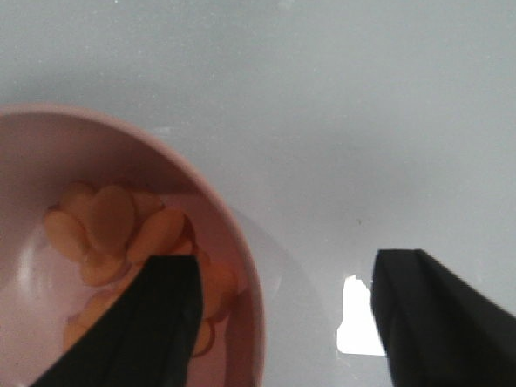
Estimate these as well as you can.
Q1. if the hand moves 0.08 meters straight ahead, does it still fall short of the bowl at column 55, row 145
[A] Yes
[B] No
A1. [B]

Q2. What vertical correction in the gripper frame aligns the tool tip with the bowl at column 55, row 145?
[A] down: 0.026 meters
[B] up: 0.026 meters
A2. [B]

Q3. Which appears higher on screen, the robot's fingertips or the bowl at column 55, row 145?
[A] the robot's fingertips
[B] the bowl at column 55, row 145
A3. [B]

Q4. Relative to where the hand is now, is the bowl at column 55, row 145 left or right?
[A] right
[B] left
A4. [B]

